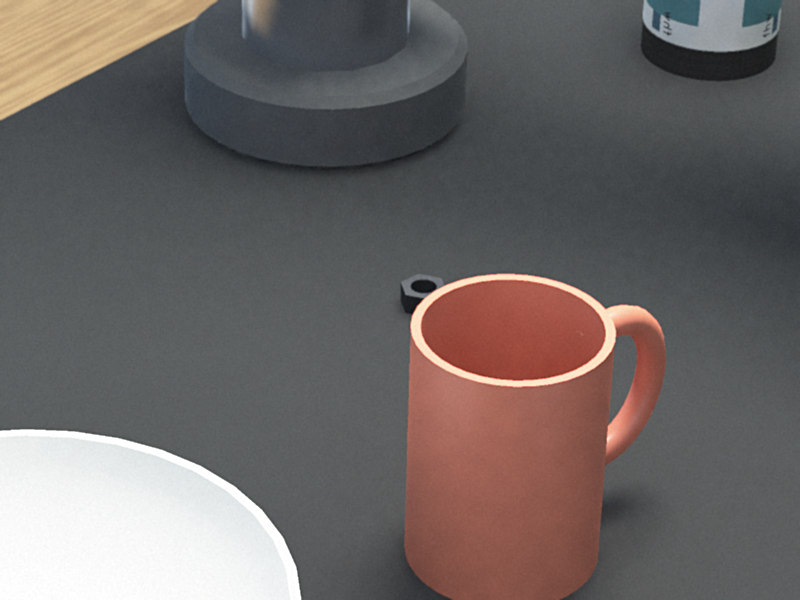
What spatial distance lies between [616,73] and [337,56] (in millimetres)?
149

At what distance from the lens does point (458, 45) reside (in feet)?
3.677

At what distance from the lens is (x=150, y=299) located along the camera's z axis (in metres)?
1.009

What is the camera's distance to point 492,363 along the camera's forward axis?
0.878 metres

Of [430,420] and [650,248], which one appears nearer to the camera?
[430,420]

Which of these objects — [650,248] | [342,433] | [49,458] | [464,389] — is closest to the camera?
[464,389]

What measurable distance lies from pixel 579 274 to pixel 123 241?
0.182 meters

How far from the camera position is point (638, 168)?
3.623 ft

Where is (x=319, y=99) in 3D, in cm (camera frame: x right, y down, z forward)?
(-3.3, -8.2, 107.8)

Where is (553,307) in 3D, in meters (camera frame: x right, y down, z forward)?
(0.050, 0.002, 0.862)

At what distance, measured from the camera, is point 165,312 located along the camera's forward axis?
100.2 centimetres

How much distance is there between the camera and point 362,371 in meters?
0.971

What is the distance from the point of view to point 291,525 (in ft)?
2.924

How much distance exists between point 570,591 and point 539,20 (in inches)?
16.65

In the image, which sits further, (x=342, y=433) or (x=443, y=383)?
(x=342, y=433)

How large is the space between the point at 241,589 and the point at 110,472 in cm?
6.9

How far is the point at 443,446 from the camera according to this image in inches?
32.71

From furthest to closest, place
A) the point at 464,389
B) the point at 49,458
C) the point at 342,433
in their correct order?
1. the point at 342,433
2. the point at 49,458
3. the point at 464,389

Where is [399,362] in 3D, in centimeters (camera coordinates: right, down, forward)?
(0.0, 2.3, 97.7)

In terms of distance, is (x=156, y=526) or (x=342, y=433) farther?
(x=342, y=433)

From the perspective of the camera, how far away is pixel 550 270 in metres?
1.034

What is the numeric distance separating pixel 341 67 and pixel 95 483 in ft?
0.955

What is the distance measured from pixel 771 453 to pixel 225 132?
294mm
